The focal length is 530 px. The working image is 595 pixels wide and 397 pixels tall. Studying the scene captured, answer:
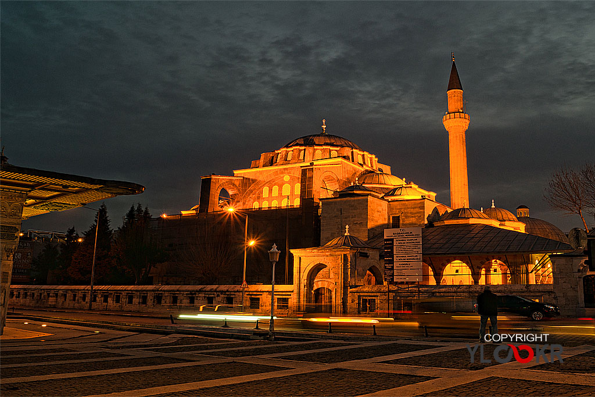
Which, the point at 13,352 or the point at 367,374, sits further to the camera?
the point at 13,352

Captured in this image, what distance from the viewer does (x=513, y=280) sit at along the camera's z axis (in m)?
38.0

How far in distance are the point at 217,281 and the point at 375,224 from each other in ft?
57.9

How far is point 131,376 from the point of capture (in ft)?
28.2

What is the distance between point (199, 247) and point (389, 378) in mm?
50094

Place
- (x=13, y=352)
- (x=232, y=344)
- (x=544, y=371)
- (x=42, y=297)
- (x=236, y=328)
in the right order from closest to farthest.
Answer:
(x=544, y=371) < (x=13, y=352) < (x=232, y=344) < (x=236, y=328) < (x=42, y=297)

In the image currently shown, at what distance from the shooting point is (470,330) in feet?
53.9

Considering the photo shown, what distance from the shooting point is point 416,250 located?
2534cm

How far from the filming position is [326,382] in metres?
8.23

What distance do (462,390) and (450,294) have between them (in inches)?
787

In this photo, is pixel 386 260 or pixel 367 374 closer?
pixel 367 374

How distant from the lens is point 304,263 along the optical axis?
3397 centimetres

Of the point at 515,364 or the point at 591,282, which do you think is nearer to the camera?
the point at 515,364

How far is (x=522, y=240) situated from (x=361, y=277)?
1226cm

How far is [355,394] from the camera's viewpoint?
285 inches

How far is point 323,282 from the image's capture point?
32625 mm

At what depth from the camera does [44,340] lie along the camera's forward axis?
14422 millimetres

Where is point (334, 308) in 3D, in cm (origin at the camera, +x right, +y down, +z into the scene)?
(215, 642, 3100)

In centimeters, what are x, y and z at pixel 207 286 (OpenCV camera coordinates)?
(-545, 536, 3238)

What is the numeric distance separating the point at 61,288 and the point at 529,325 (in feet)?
113

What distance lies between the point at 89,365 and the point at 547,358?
28.8ft

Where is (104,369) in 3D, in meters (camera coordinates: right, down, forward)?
(-3.40, 3.01, 9.41)

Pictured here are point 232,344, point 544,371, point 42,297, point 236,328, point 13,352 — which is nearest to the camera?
point 544,371
